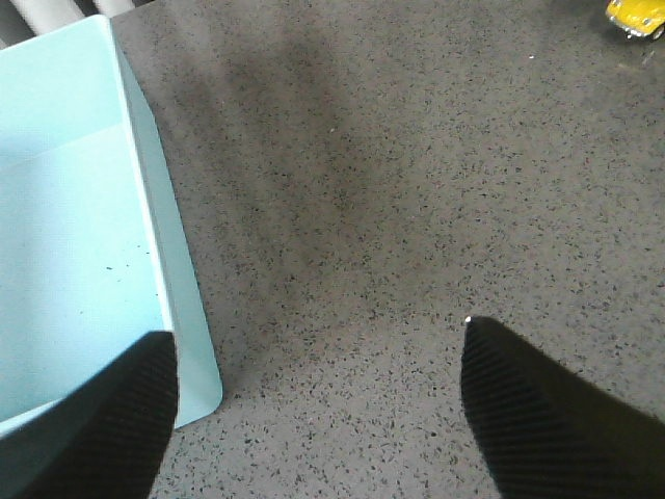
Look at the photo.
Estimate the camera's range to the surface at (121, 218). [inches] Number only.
16.5
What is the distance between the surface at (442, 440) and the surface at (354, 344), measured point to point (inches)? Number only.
3.0
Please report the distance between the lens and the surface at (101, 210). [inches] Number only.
16.9
